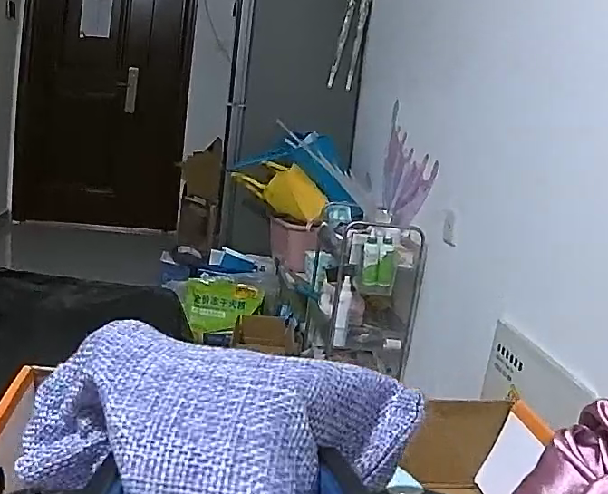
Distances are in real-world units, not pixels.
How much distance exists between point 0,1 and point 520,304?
11.996 feet

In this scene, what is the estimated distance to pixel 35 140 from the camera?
14.405 feet

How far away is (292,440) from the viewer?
0.131m

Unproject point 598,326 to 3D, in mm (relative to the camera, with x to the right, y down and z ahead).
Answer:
(529, 133, 1127)

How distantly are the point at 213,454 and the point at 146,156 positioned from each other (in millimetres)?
4618

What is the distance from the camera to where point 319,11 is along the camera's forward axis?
2841 millimetres

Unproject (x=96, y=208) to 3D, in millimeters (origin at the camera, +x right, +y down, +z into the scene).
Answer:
(-1442, -278, 4590)

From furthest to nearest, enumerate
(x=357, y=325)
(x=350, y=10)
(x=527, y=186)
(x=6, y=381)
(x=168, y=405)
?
(x=350, y=10) → (x=357, y=325) → (x=527, y=186) → (x=6, y=381) → (x=168, y=405)

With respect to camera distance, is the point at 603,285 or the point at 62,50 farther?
the point at 62,50

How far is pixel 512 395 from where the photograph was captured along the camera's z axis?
136.3 cm

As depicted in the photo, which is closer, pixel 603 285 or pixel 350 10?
pixel 603 285

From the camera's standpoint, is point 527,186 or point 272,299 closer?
point 527,186

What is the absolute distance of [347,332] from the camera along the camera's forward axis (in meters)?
2.060

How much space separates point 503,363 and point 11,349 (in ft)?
3.311

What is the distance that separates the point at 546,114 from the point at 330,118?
1.666 metres

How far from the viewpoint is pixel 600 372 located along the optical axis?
43.20 inches

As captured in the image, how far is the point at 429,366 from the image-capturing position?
1884 mm

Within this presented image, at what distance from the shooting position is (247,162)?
2792 millimetres

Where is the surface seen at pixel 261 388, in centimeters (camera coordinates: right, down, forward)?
(-0.9, 2.9, 14.0)

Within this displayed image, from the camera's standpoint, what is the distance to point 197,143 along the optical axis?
4.614 meters

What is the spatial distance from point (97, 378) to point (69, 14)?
4.659 meters

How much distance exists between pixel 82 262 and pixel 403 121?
2220 millimetres

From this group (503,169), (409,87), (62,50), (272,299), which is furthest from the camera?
(62,50)
